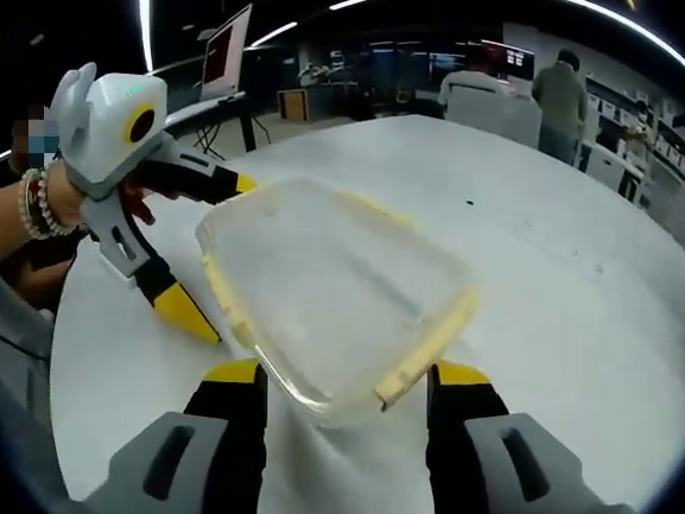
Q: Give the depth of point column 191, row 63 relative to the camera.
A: Roughly 3374 mm
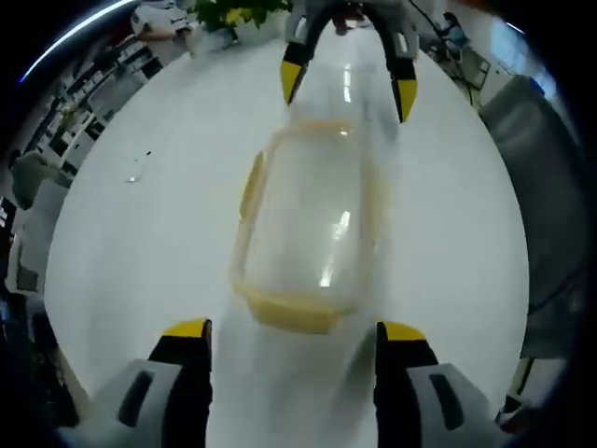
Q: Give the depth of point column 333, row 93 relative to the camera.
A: Roughly 232 mm
